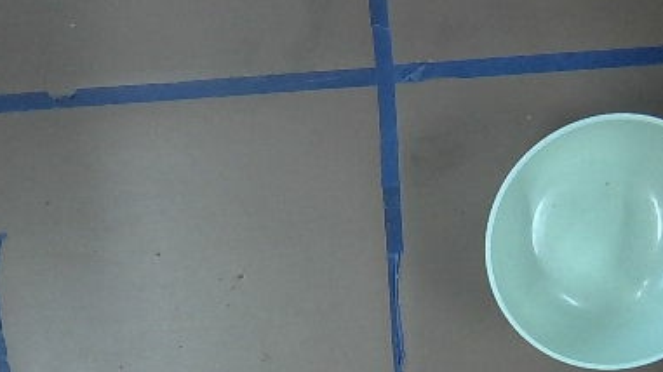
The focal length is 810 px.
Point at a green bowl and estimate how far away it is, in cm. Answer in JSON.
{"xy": [615, 230], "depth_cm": 47.1}
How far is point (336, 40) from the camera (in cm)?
45.1
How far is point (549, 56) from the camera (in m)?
0.453
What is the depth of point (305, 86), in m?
0.457
